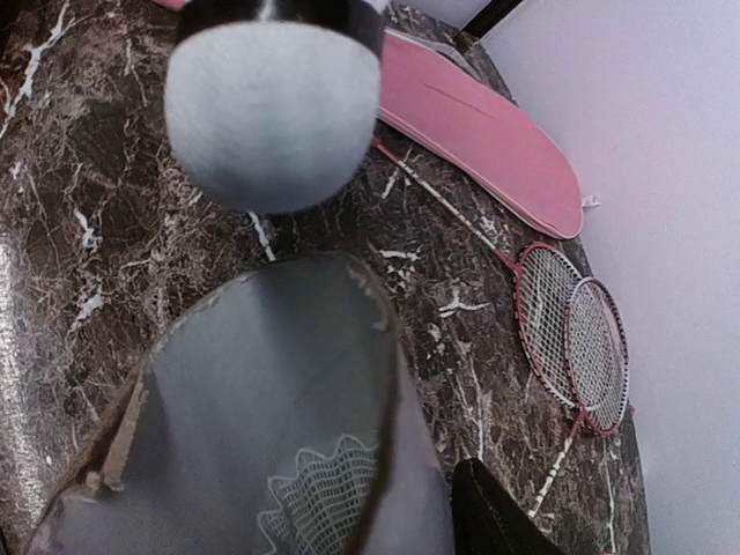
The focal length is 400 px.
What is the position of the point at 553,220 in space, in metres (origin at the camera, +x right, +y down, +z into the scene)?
(0.259, -0.077, 0.482)

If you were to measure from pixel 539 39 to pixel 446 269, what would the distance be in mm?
536

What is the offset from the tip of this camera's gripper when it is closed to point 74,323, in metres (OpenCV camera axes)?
(-0.160, -0.027, 0.088)

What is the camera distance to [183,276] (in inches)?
8.93

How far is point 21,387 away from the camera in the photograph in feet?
0.503

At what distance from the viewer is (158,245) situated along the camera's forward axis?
225mm

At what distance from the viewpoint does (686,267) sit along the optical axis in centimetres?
44.1

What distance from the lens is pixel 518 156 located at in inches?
19.54

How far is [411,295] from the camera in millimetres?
320

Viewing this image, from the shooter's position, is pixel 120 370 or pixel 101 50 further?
pixel 101 50

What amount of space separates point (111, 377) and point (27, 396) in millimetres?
52

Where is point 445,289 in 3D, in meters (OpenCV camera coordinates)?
(0.077, 0.010, 0.345)

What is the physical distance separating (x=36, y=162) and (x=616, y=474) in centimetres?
70.2

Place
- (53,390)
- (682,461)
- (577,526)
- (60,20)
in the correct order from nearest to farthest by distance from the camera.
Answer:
(53,390) → (60,20) → (577,526) → (682,461)

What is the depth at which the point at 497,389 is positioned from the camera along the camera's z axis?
0.340 metres

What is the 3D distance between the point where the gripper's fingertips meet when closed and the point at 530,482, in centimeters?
32.0

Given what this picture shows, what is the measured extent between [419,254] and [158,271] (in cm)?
21.2

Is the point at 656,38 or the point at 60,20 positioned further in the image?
the point at 656,38

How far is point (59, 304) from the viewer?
0.179 m

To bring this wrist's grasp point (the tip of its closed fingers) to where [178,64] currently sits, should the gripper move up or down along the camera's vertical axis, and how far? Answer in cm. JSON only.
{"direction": "up", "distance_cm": 7.4}

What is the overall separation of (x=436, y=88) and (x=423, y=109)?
0.062 m

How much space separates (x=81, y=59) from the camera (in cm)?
22.5

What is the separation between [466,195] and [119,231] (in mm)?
335

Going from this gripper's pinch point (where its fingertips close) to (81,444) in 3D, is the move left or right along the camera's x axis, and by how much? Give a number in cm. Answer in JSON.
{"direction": "left", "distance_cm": 14.9}

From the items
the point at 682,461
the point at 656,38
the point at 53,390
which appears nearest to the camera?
the point at 53,390

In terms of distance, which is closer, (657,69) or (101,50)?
(101,50)

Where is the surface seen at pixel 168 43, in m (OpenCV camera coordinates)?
(-0.164, -0.202, 0.273)
